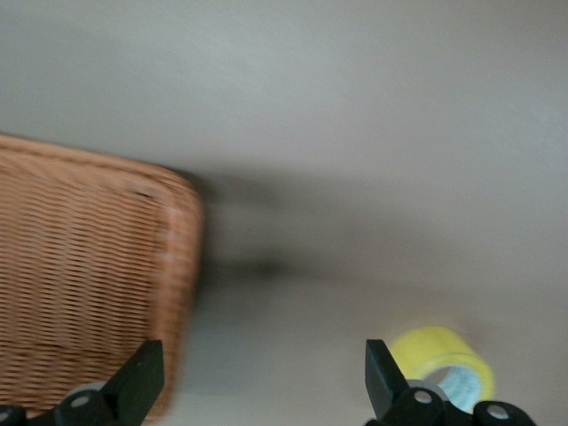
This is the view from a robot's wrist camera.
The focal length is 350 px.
<question>Tell me how far it is between the basket at x=88, y=294 and the spot at x=338, y=131.
a: 14.6 centimeters
b: 29.3 centimeters</question>
<answer>b</answer>
<question>In the actual world, the spot at x=31, y=293 is how far from the spot at x=548, y=316?
a: 20.6 centimeters
b: 34.4 centimeters
c: 96.0 centimeters
d: 57.5 centimeters</question>
<answer>d</answer>
<question>Please tell me the depth of the spot at x=543, y=322 as seen from the camera.
a: 41.6 centimeters
b: 90.5 centimeters
c: 428.7 centimeters
d: 197.0 centimeters</question>
<answer>a</answer>
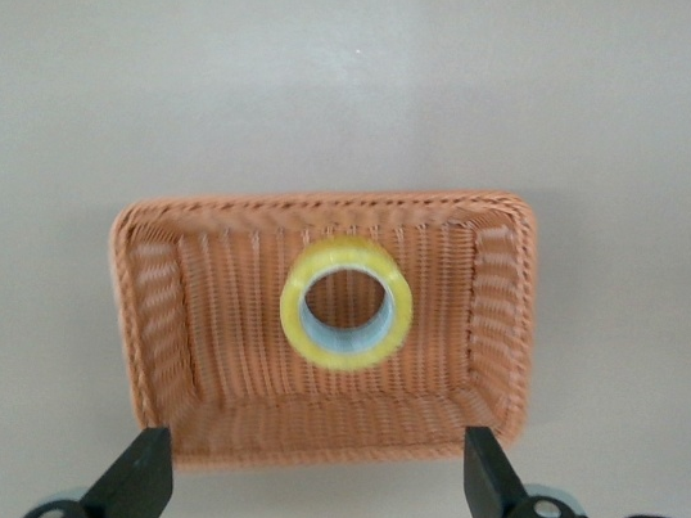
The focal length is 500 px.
<question>Tell me how far it is between the spot at x=35, y=220 and the basket at x=156, y=323.
a: 31.0 centimeters
b: 14.5 centimeters
c: 21.2 centimeters
d: 45.2 centimeters</question>
<answer>b</answer>
<question>In the actual world, the spot at x=369, y=259 is how far from the spot at x=18, y=428?
a: 39.6 centimeters
b: 83.1 centimeters</question>
<answer>a</answer>
<question>Please tell me the depth of the basket at x=156, y=323 as seen from the camera.
a: 44.0 centimeters
b: 14.0 centimeters
c: 24.8 centimeters</question>
<answer>a</answer>
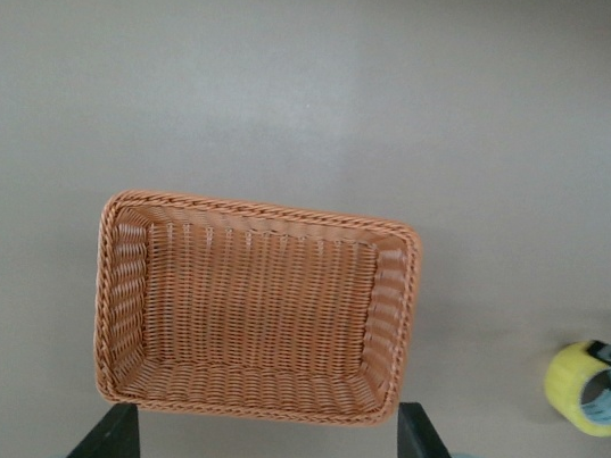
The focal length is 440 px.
<question>Tell me how far it is between the spot at x=269, y=444 and the tape at x=584, y=391.
a: 104.6 centimeters
b: 42.9 centimeters
c: 67.0 centimeters
d: 27.5 centimeters</question>
<answer>b</answer>
<question>In the actual world, the spot at x=117, y=146 is how far from the spot at x=456, y=261?
a: 71.3 centimeters
b: 43.1 centimeters
c: 118.1 centimeters</question>
<answer>b</answer>
<question>Please tell me the depth of the tape at x=584, y=391 as seen from the camera.
a: 36.7 centimeters
b: 58.8 centimeters
c: 22.9 centimeters</question>
<answer>b</answer>
